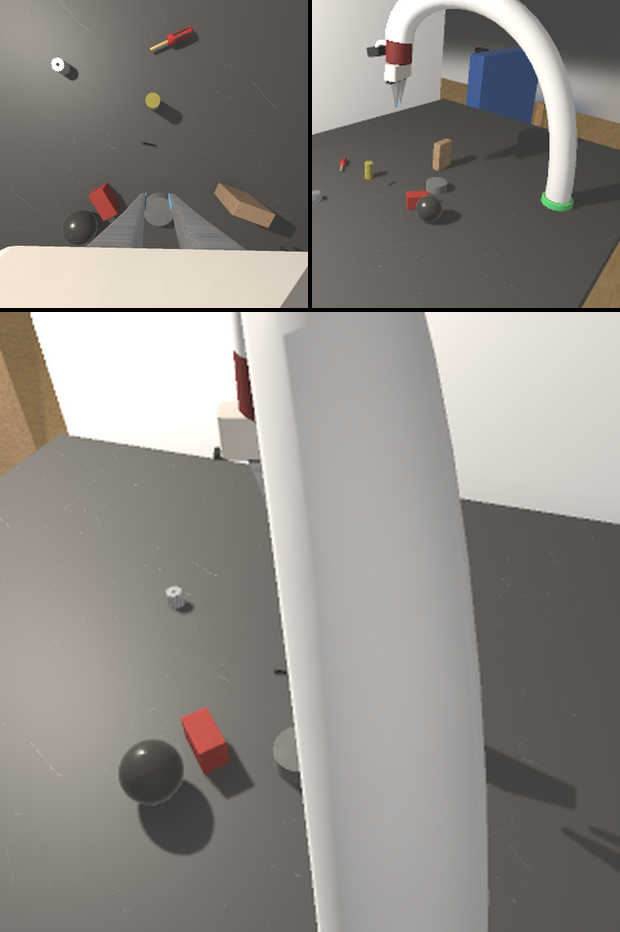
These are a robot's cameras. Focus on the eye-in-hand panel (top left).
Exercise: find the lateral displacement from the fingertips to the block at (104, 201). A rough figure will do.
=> Roughly 9 centimeters left for the block at (104, 201).
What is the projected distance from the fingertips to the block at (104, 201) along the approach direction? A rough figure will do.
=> 20 centimeters ahead.
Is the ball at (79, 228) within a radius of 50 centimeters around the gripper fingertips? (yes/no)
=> yes
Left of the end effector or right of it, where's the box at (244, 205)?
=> Right, no doubt.
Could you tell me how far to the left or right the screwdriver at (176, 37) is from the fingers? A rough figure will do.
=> About 4 centimeters right.
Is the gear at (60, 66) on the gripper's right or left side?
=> I'd say left.
